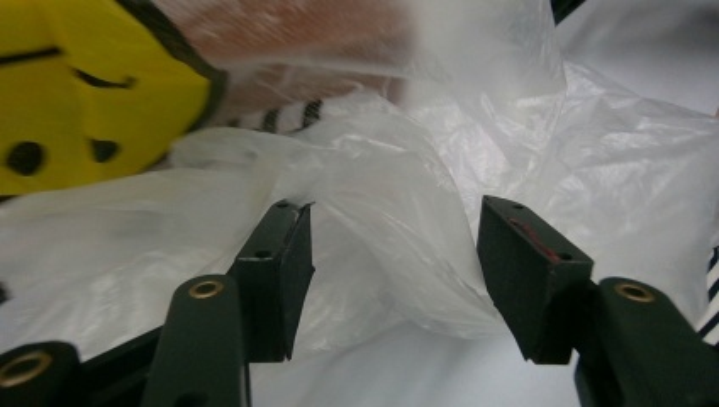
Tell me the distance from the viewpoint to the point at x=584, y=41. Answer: Roughly 23 centimeters from the viewpoint.
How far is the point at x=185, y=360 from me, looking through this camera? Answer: Estimated at 5 centimeters.
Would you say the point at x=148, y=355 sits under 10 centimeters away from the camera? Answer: yes
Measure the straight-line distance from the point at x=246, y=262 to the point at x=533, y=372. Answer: Close to 13 centimeters.
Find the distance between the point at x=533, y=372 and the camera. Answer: It's roughly 15 centimeters from the lens.
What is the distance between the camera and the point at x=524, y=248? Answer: Maybe 8 centimeters.
